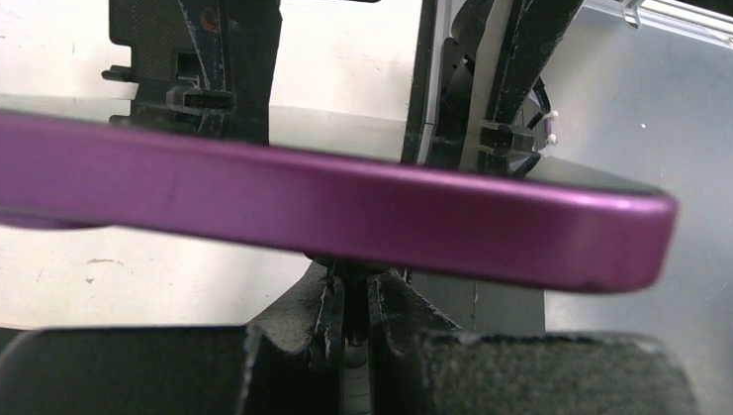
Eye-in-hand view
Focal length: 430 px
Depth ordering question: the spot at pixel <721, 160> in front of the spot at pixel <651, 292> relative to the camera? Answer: Nope.
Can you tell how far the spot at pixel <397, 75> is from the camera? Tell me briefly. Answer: The spot at pixel <397, 75> sits 48.5 cm from the camera.
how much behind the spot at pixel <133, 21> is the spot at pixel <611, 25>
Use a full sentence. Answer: Subtracting the depth of the spot at pixel <133, 21> from that of the spot at pixel <611, 25> gives 27.7 cm.
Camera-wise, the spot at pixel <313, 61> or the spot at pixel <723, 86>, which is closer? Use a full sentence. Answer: Between the spot at pixel <313, 61> and the spot at pixel <723, 86>, the one that comes first in depth is the spot at pixel <313, 61>.
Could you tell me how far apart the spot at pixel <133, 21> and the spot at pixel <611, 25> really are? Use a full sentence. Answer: The spot at pixel <133, 21> and the spot at pixel <611, 25> sit about 61.1 cm from each other.
